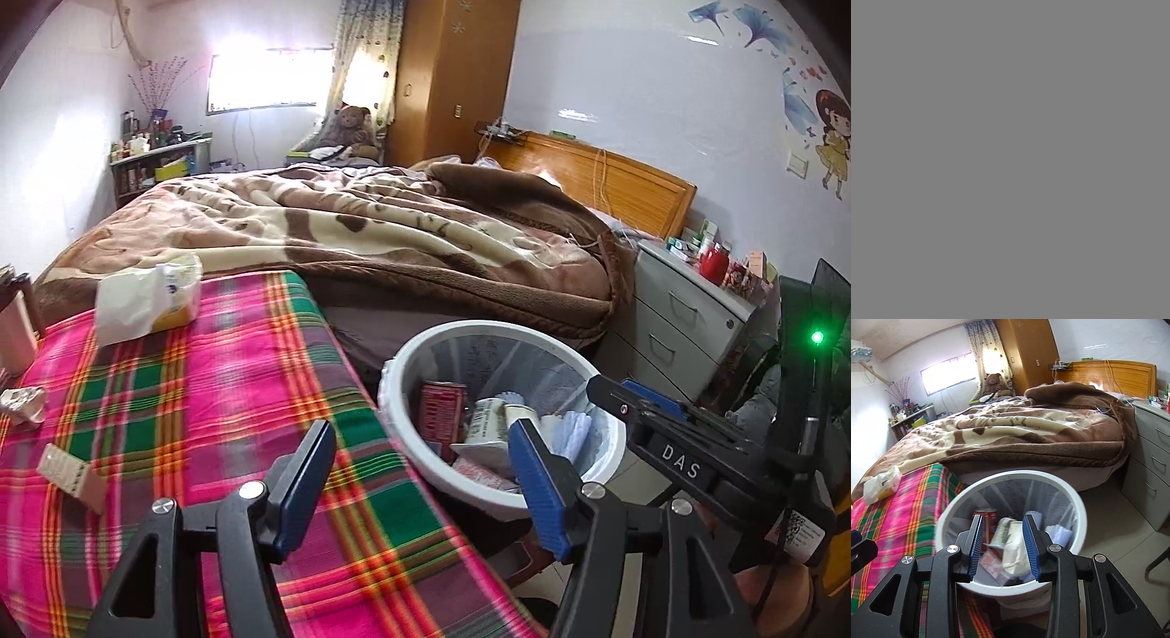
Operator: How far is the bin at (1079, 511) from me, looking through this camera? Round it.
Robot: approx. 21 cm
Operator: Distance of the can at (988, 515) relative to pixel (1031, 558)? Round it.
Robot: approx. 21 cm
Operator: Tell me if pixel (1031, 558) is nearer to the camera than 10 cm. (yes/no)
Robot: yes
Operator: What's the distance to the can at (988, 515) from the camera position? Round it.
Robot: approx. 28 cm
